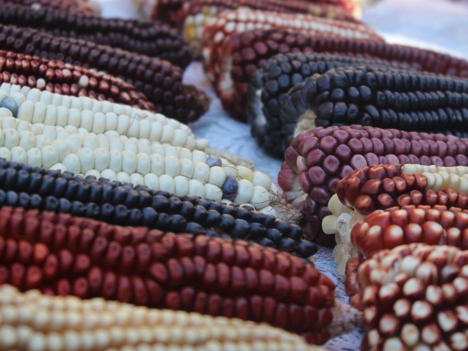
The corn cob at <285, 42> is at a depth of 20.0 inches.
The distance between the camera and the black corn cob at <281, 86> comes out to 18.3 inches.
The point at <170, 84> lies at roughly 18.9 inches from the camera.
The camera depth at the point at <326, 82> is 17.2 inches.
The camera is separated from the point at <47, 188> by 13.9 inches.
